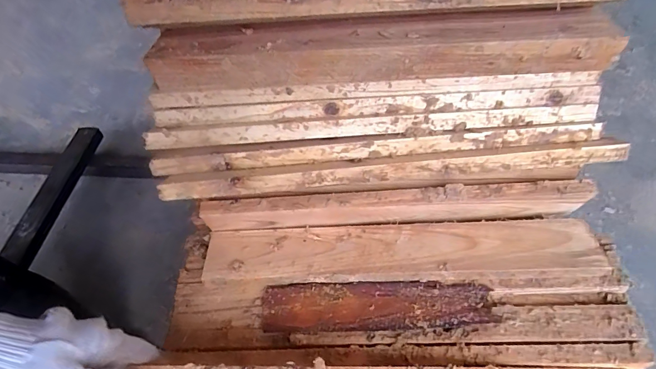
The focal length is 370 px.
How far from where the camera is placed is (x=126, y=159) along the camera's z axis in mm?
1117

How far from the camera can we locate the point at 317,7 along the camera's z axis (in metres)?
0.360

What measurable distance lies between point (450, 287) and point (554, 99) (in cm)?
23.7

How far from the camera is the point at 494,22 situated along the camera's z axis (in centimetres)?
38.0

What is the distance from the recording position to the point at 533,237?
1.472 ft

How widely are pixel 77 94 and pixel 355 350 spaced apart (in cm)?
142.0

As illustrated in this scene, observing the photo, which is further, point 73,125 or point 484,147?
point 73,125

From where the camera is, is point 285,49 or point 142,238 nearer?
point 285,49

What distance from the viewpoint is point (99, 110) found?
1273 millimetres

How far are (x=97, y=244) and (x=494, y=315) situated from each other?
3.177 ft

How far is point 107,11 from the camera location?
1674mm

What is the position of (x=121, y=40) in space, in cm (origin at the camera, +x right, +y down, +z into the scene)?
(-82.6, -57.6, 148.3)

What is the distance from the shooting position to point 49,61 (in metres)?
1.472

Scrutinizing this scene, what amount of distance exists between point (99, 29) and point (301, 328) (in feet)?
5.594

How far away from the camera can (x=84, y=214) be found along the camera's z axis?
39.79 inches

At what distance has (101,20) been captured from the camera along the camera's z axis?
5.332 feet

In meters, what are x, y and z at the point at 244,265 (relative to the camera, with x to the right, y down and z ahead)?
(-0.101, 0.098, 0.447)

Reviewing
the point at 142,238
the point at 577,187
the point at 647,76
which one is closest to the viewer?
the point at 577,187

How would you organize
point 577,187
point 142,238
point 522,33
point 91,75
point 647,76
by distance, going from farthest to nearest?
point 91,75, point 647,76, point 142,238, point 577,187, point 522,33

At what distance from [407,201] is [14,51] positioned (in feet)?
5.952

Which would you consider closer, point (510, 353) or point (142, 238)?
point (510, 353)

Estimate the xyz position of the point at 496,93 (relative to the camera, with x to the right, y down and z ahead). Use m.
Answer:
(0.182, -0.099, 0.401)

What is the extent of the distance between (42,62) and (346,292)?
1.656 m
